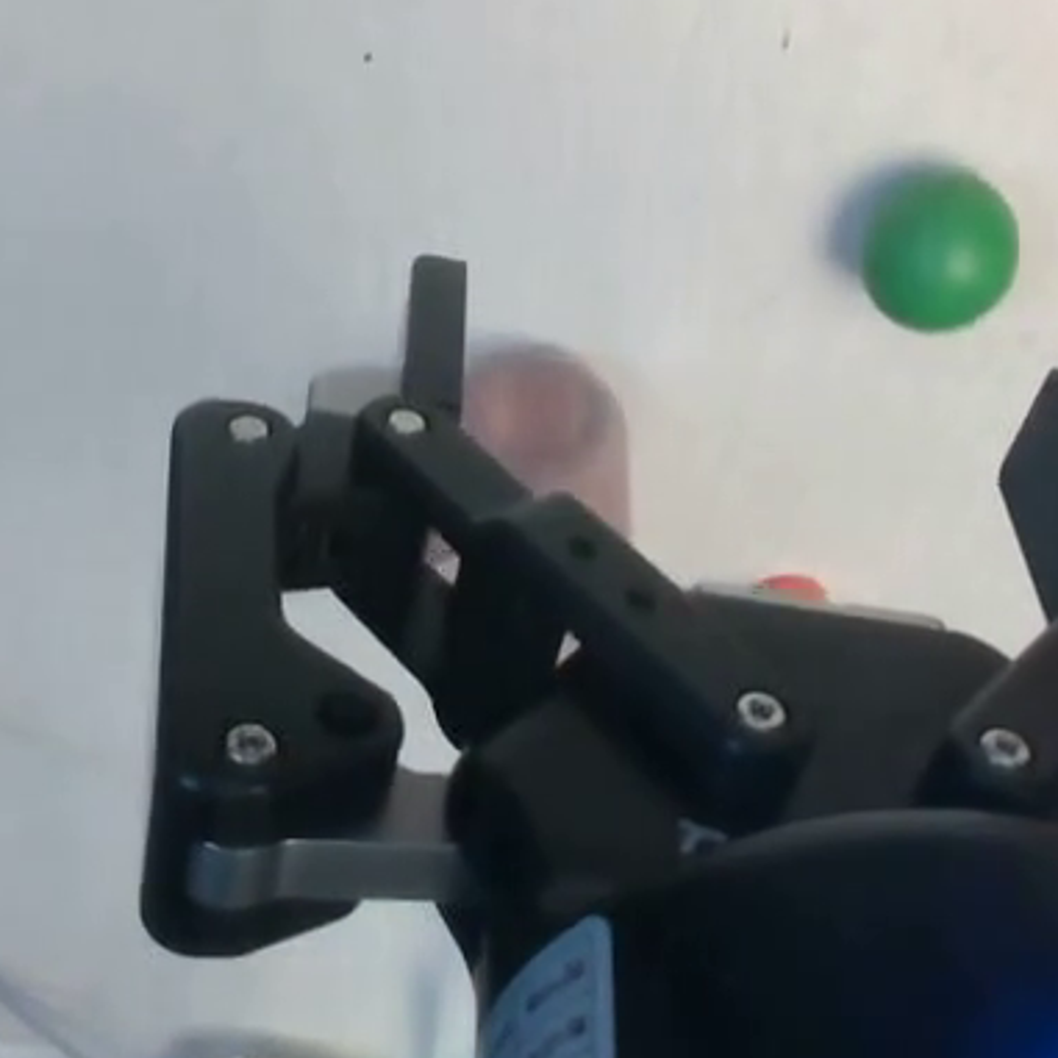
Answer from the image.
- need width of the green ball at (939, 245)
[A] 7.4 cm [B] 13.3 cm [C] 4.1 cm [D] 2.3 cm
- [C]
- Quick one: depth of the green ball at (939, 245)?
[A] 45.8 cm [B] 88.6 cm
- [A]
